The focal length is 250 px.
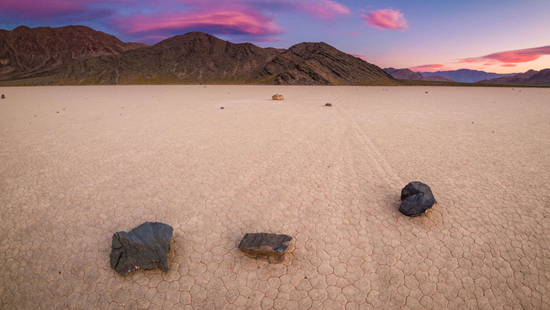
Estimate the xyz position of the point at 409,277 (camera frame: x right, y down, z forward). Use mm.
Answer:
(2211, 2013, 4141)

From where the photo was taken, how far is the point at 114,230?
524cm

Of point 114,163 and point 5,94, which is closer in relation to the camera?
point 114,163

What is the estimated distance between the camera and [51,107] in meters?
23.2

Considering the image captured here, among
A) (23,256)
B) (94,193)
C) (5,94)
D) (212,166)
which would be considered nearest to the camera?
(23,256)

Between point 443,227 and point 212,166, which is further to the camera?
point 212,166

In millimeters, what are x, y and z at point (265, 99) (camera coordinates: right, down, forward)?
(-1217, -6789, 31031)

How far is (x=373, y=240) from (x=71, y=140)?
1325 cm

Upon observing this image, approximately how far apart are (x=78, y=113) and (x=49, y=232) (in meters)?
18.4

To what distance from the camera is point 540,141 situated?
11.1 metres

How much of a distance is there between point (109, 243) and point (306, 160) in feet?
20.3

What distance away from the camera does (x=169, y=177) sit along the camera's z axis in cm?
766

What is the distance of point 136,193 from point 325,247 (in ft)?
16.8

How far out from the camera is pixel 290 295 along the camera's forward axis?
12.8ft

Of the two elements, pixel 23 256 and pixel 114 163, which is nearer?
pixel 23 256

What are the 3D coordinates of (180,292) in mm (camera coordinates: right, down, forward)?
(-1495, 2168, 3980)

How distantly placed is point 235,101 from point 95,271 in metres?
25.2

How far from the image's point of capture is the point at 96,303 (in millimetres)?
3844

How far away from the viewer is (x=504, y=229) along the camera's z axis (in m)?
5.16

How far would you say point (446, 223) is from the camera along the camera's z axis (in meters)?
5.40

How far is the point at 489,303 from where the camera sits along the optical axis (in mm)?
3754

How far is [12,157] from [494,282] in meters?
14.3

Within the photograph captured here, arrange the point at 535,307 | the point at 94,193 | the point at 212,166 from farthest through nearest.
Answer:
1. the point at 212,166
2. the point at 94,193
3. the point at 535,307
